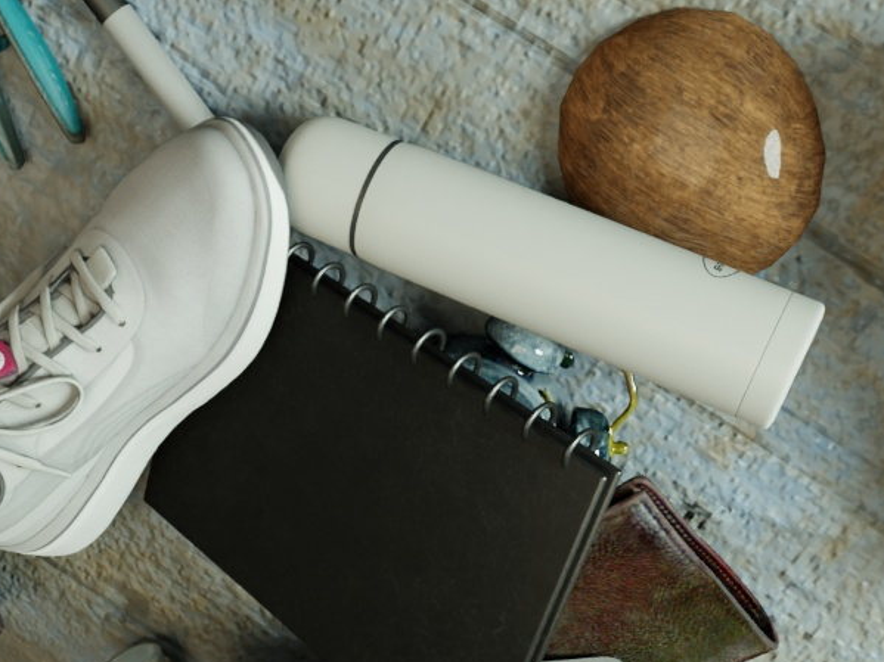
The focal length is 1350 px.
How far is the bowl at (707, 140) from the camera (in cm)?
53.6
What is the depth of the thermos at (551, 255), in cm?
54.5
